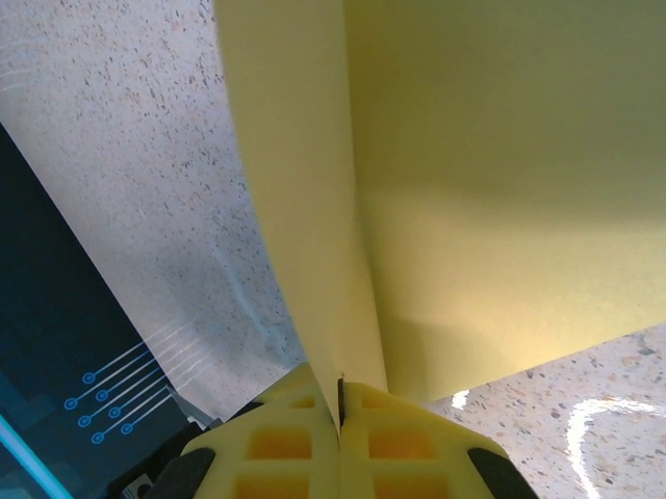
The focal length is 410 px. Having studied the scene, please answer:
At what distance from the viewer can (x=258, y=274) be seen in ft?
0.759

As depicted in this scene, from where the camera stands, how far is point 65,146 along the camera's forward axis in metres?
0.373

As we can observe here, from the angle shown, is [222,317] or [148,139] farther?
[222,317]

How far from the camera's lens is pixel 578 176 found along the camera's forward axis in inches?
3.63

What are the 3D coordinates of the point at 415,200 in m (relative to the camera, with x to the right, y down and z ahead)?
(0.025, -0.016, 0.125)

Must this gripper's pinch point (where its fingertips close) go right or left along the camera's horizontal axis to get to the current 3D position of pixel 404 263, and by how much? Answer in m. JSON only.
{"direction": "right", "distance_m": 0.023}

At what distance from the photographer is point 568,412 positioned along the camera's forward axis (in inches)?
5.06

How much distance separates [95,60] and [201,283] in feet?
0.518

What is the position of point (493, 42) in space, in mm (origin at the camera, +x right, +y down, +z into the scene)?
(35, -47, 90)

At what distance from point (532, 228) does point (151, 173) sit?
0.237 meters

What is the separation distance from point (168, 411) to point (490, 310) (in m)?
0.712

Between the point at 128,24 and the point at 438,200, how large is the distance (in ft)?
0.566

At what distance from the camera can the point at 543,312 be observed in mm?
115

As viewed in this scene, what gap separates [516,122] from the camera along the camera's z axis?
3.75 inches

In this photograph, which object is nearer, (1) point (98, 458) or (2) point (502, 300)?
(2) point (502, 300)

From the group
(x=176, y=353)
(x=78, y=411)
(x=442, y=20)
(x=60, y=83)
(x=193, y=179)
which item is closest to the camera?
(x=442, y=20)

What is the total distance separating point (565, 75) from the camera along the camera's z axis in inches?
3.30

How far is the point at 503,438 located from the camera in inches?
6.21

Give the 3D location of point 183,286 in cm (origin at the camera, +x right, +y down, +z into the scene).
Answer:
(-12.7, 2.8, 34.3)

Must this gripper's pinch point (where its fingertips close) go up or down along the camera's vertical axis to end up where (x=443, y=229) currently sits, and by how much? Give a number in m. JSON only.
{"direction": "up", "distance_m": 0.042}

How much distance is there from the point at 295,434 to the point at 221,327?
0.274 metres

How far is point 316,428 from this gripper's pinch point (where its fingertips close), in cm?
2.5

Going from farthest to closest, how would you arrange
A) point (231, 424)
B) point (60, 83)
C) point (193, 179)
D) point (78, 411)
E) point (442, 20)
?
1. point (78, 411)
2. point (60, 83)
3. point (193, 179)
4. point (442, 20)
5. point (231, 424)

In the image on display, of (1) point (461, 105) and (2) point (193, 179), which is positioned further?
(2) point (193, 179)

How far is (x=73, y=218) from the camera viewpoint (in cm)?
52.3

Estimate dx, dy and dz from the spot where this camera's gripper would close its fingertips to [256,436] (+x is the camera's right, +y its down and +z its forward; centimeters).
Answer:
(-1.5, -0.3, -2.4)

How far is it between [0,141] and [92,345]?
12.32 inches
